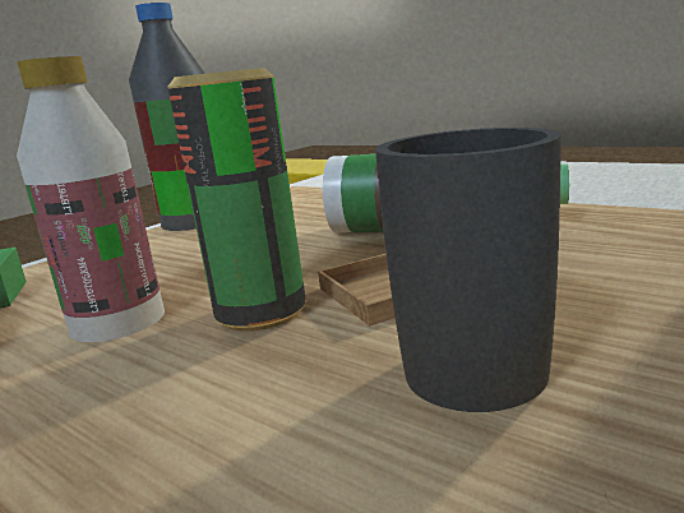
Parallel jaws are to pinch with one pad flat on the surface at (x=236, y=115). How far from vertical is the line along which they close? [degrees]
90 deg
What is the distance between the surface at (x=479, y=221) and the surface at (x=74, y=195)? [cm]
21.3 centimetres
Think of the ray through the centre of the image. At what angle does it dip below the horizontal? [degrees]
18 deg
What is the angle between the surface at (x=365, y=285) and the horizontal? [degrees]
0 deg
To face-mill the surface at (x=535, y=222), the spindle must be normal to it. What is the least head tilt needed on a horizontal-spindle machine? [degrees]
1 deg
